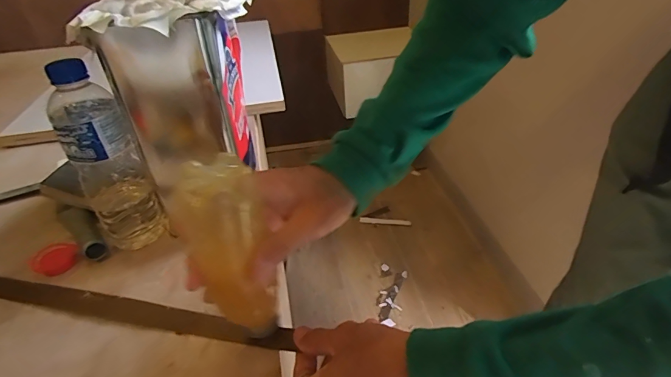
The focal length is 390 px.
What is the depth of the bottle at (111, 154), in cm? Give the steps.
Edge pixels: (58, 59), (145, 245)
True span ~ 21.5 cm
Span in the image = sqrt((145 - 58)**2 + (245 - 59)**2) = 205 px
Distance = focal length * true span / span in the image = 390 * 21.5 / 205 = 40.9 cm
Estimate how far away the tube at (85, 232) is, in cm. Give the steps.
Edge pixels: (59, 203), (98, 260)
True span ~ 8.3 cm
Span in the image = sqrt((98 - 59)**2 + (260 - 203)**2) = 69 px
Distance = focal length * true span / span in the image = 390 * 8.3 / 69 = 46.9 cm
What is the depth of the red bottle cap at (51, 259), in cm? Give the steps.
Edge pixels: (32, 269), (78, 247)
True span ~ 5.6 cm
Span in the image = sqrt((78 - 32)**2 + (269 - 247)**2) = 51 px
Distance = focal length * true span / span in the image = 390 * 5.6 / 51 = 42.8 cm
